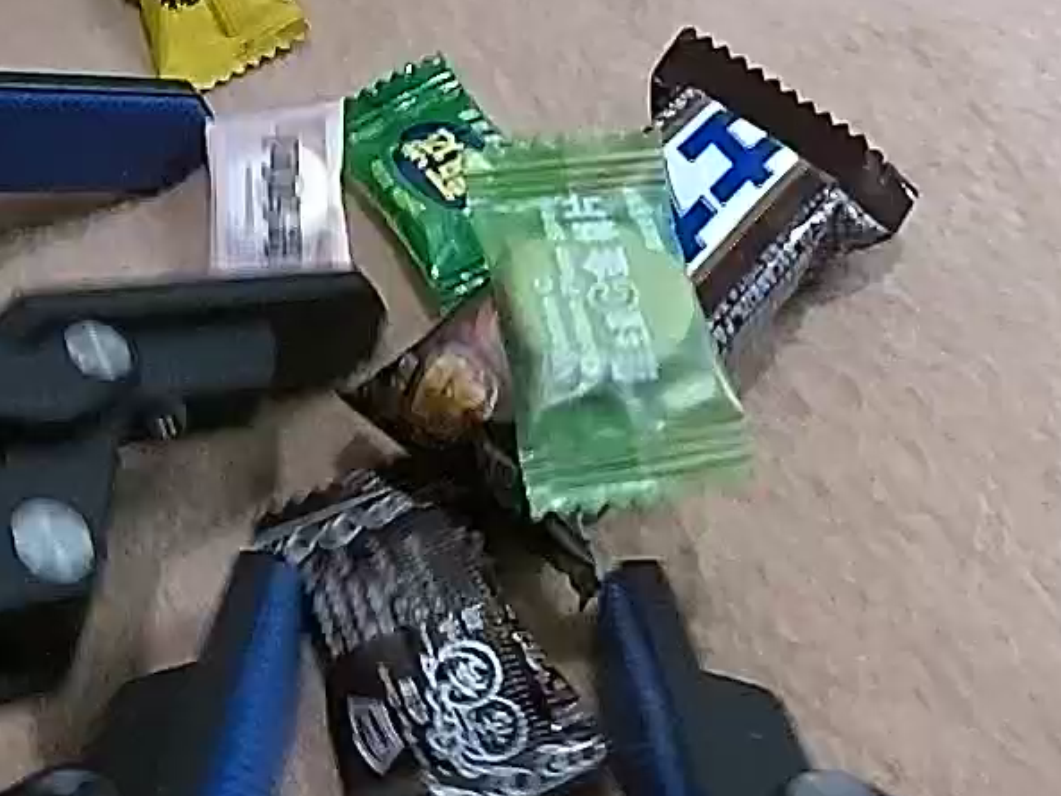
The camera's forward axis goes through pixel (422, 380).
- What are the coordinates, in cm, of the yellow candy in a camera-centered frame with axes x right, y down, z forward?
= (-4.0, -5.4, 18.9)
